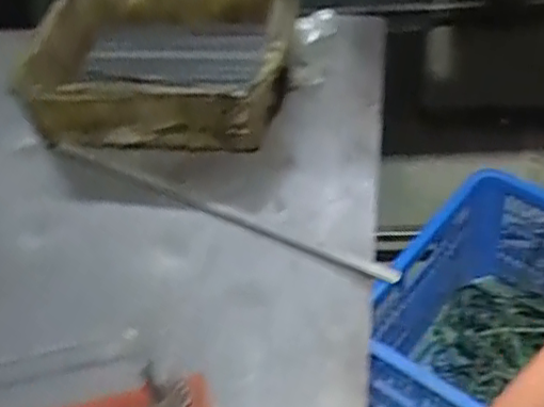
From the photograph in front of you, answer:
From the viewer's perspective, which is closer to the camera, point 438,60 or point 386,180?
point 386,180

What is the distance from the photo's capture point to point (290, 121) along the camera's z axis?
0.670 meters

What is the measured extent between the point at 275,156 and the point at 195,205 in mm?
88

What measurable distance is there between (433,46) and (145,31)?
0.996 m

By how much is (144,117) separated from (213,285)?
0.177 metres

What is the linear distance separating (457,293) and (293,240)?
2.500ft

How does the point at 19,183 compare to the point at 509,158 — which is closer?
the point at 19,183

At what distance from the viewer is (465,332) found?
3.974 feet

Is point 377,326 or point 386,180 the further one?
point 386,180

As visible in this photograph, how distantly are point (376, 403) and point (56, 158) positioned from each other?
0.638 meters

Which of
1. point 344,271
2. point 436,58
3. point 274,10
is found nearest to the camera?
point 344,271

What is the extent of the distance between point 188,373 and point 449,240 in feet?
2.535

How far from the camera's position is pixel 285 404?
488mm

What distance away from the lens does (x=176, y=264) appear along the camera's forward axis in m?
0.572

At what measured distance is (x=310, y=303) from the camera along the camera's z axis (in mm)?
550

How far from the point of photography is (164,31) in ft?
2.506

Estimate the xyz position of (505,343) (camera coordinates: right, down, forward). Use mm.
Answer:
(406, 245, 1184)

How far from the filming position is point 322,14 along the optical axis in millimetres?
755

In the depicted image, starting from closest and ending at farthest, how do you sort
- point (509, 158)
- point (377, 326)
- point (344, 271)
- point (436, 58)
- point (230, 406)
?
point (230, 406) < point (344, 271) < point (377, 326) < point (509, 158) < point (436, 58)

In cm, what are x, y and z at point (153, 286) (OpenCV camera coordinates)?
(-9.3, 6.5, 55.1)

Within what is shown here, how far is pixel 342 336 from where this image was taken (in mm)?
523

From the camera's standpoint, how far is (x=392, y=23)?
1582 millimetres

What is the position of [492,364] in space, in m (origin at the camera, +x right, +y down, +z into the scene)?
(0.372, 0.273, 1.147)
